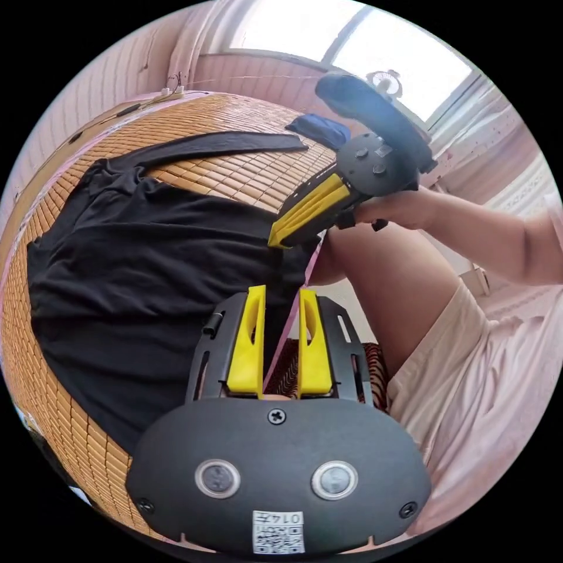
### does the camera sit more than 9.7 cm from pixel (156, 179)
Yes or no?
Yes

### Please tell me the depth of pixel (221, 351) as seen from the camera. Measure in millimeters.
Roughly 71 mm from the viewpoint.

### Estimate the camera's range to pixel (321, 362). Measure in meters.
It's roughly 0.07 m from the lens.

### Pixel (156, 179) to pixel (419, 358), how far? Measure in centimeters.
51 cm

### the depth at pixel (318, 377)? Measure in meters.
It's about 0.06 m away.

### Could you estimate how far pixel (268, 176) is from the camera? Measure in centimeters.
Depth: 29 cm.

